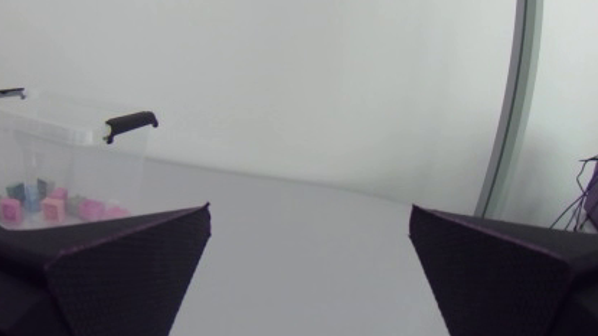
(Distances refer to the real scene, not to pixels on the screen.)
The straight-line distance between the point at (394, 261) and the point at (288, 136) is 417 millimeters.
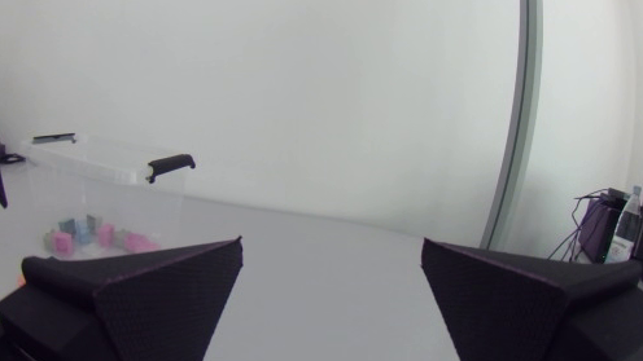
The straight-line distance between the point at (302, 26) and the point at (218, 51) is 235 millimeters.
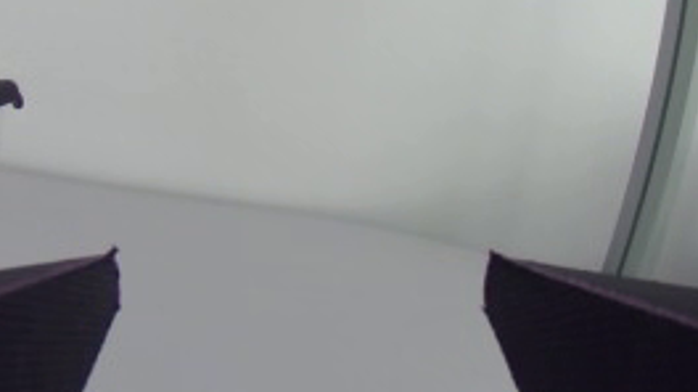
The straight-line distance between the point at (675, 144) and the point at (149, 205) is 650 millimeters.
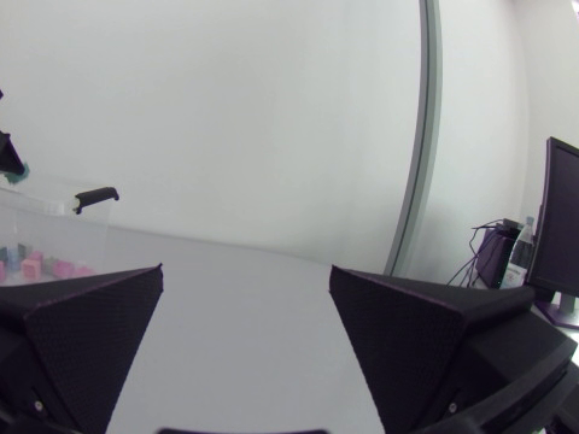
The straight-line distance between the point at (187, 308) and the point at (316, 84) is 709 millimeters.
